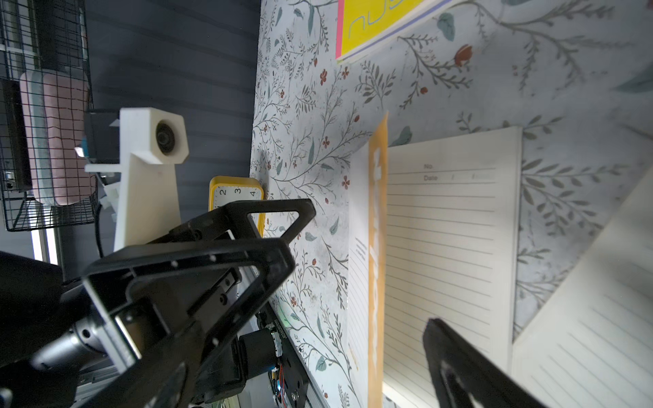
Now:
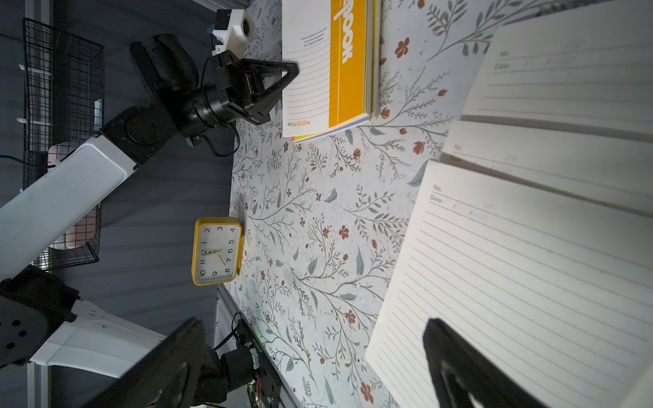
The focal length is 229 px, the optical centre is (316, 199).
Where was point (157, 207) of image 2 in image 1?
hidden
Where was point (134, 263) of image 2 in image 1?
hidden
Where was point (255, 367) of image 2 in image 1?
[278, 355]
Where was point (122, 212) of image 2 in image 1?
hidden
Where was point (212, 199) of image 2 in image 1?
[231, 157]
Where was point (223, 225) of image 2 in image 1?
[242, 188]
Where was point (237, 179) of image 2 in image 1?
[259, 133]
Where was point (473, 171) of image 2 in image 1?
out of view
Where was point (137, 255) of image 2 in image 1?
hidden
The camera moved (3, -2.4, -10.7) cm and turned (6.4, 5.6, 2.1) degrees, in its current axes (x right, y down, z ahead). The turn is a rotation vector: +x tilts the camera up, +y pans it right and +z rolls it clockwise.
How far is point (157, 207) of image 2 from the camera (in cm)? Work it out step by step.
Same point in image 1: hidden, so can't triangulate
Depth by eye ≈ 59.5 cm
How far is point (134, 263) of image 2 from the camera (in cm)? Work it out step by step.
Same point in image 1: hidden, so can't triangulate
Depth by eye ≈ 58.5 cm
